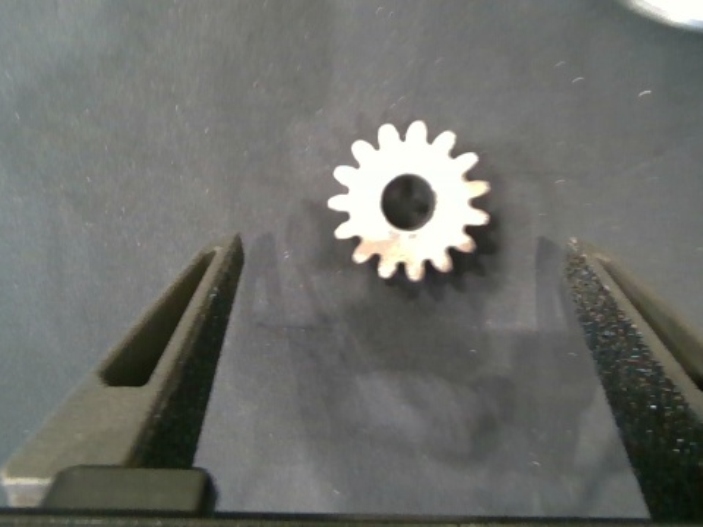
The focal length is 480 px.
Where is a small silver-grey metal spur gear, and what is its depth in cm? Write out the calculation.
Location: (410, 161)
Edges: (408, 129), (408, 275)
Size in pixels = 275 − 129 = 146 px
Actual size ≈ 4.0 cm
Distance = focal length × actual size / size in pixels = 480 × 4.0 / 146 = 13.2 cm
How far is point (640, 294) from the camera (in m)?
0.099
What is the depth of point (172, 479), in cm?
6.2
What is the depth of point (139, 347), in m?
0.086
